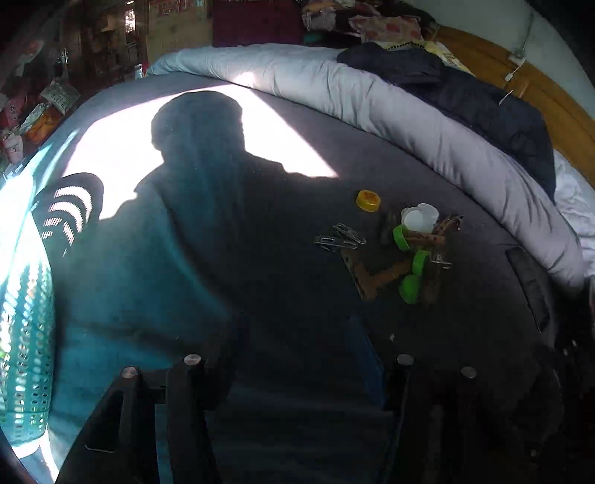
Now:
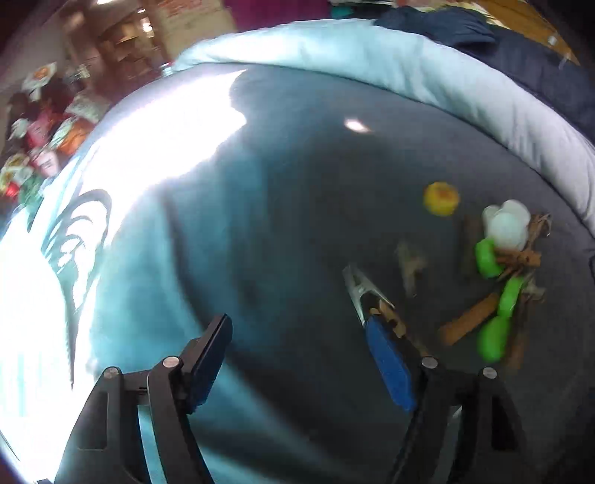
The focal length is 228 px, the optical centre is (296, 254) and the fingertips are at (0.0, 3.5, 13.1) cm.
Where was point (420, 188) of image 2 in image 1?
[353, 193]
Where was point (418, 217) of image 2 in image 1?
[351, 211]
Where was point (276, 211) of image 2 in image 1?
[251, 201]
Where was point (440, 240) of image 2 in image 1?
[366, 226]
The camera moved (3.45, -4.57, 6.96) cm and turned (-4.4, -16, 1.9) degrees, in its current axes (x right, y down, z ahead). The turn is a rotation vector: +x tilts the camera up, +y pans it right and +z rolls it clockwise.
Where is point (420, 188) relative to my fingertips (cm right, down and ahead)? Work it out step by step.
In image 1: (353, 193)
Lens distortion: too large to triangulate
Depth ≈ 18.3 cm
Right of the camera ≈ 11.5 cm
Down from the camera ≈ -6.1 cm
Offset = (right, down, depth) - fingertips = (11.5, -6.1, 18.3) - (0.0, 3.5, 13.1) = (11.5, -9.6, 5.2) cm
Between the fingers? no
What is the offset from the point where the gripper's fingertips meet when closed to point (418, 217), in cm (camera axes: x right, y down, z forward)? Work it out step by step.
In image 1: (351, 211)
Lens distortion: noticeable, but triangulation still works here
Without the rotation = (351, 211) rotated by (4.4, 16, -1.9) degrees = (425, 183)
Parallax in y = 183 - 217 = -34 px
Pixels from centre = 183 - 254 = -71 px
Depth = (focal length · move down - pixels from centre · move ahead) / parallax = (228 · (-4.57) - (-71) · 6.96) / (-34) = (-1041.96 - (-494.16)) / (-34) = -547.8 / (-34) = 16.1 cm
Right of the camera ≈ 9.6 cm
Down from the camera ≈ -2.9 cm
Offset = (right, down, depth) - fingertips = (9.6, -2.9, 16.1) - (0.0, 3.5, 13.1) = (9.6, -6.4, 3.0) cm
Between the fingers? no
